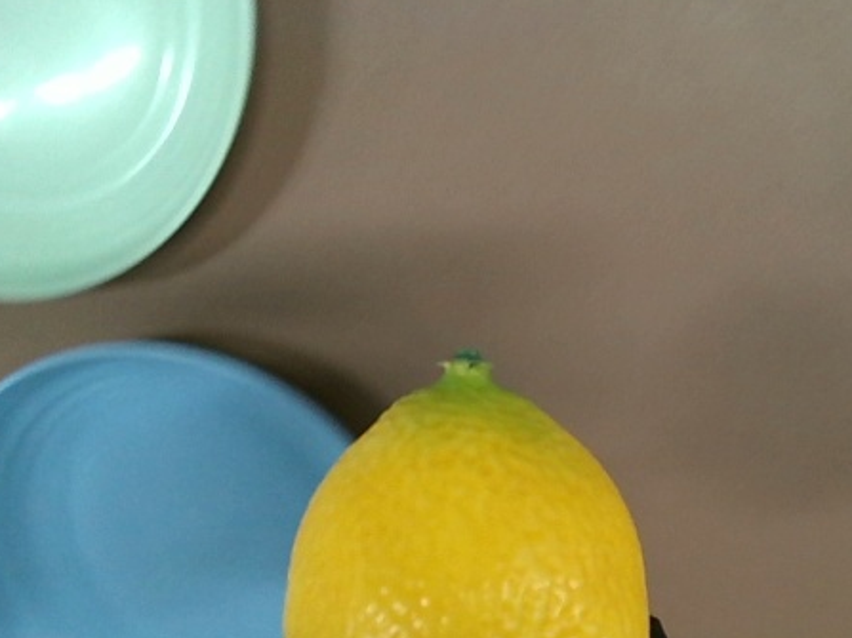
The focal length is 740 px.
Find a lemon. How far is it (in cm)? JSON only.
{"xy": [469, 610], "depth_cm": 10.8}
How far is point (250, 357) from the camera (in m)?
0.28
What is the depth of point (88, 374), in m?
0.28
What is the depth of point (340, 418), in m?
0.29
